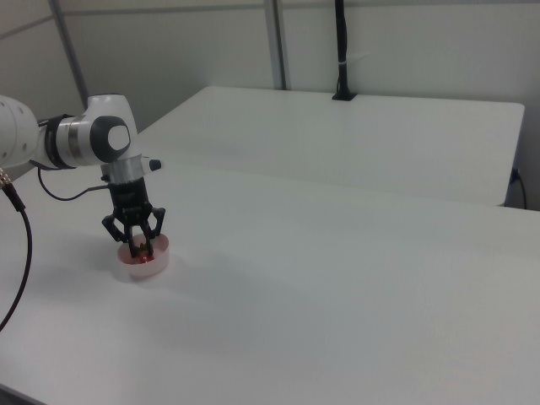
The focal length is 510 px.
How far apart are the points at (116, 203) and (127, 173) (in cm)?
7.7
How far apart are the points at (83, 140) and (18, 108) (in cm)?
20.2
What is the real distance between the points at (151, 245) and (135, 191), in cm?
13.4
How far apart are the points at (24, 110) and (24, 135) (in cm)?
4.1
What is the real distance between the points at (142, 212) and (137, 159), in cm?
11.8
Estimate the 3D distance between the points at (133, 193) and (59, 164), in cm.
16.2
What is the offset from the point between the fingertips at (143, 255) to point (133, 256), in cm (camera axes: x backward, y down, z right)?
1.2, 0.1, -1.8
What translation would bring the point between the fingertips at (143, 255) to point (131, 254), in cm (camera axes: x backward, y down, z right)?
1.0, -0.3, -2.4
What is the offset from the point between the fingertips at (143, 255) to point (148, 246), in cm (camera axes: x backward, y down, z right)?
1.6, -2.1, 1.7
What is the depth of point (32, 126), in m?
0.762
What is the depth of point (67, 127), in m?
0.959
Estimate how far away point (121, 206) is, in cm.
108.6
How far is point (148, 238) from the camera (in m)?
1.135
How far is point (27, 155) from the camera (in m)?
0.767
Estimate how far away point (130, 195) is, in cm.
108.0
